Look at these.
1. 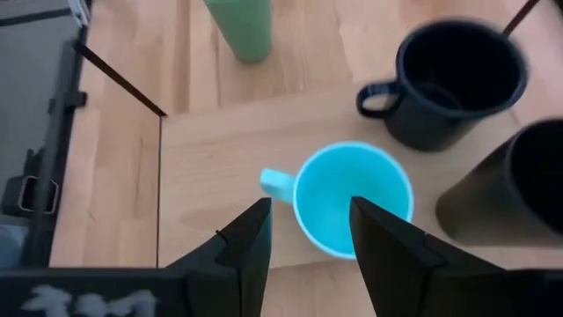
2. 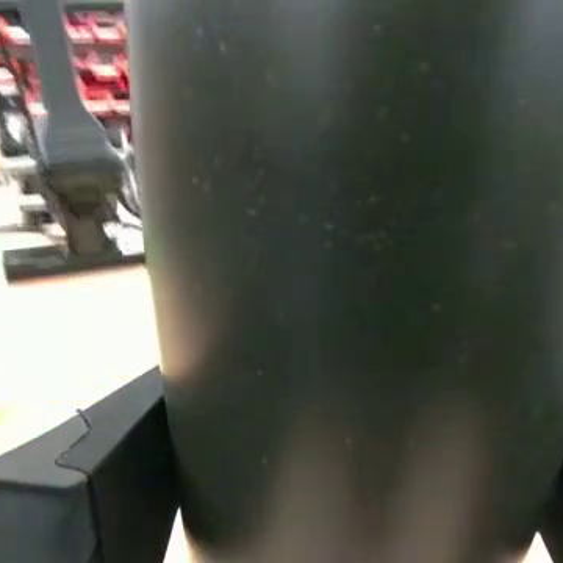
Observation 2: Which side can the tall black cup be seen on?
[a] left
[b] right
[b]
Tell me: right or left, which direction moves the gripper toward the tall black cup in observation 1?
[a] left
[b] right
[b]
